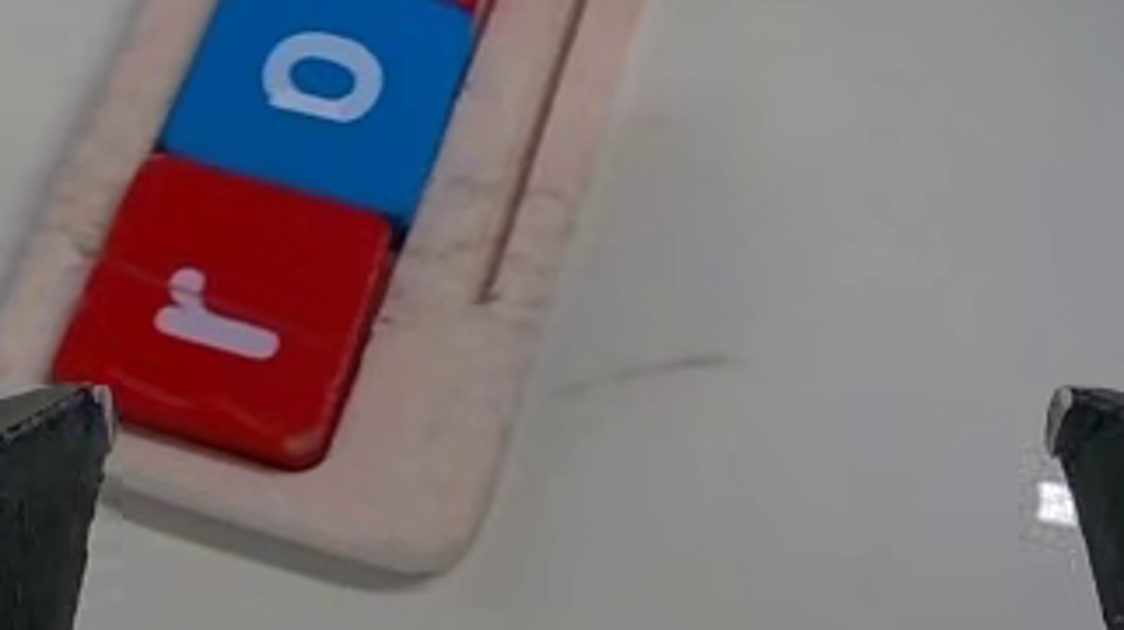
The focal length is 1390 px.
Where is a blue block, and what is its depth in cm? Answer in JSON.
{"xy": [323, 85], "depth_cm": 16.5}
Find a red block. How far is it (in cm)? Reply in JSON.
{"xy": [229, 302], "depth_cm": 15.4}
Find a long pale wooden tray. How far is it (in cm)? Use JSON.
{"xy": [400, 488], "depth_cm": 15.2}
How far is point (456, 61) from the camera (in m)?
0.168
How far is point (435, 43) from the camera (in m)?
0.169
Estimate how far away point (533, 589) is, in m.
0.150
